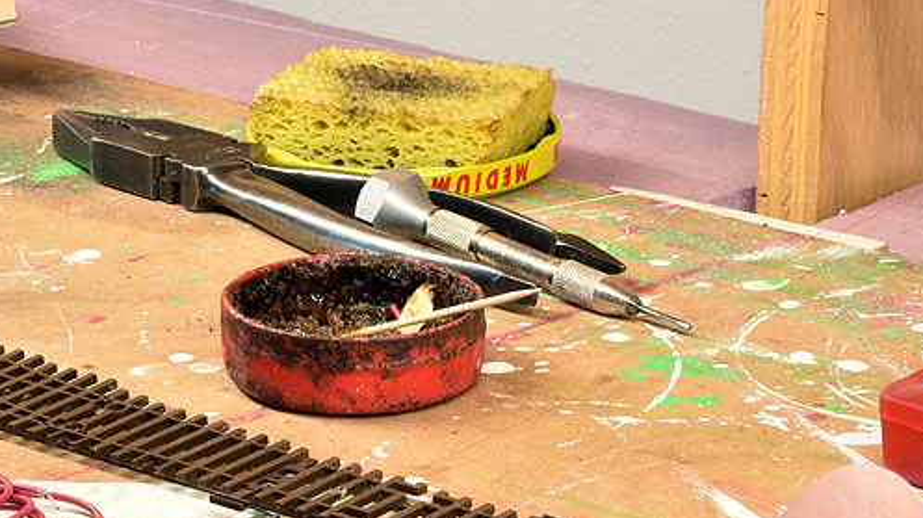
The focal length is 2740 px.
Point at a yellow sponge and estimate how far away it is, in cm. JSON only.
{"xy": [400, 110], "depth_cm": 97.0}
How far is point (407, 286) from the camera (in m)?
0.842
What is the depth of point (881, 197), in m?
0.998
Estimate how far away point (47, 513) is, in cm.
75.1
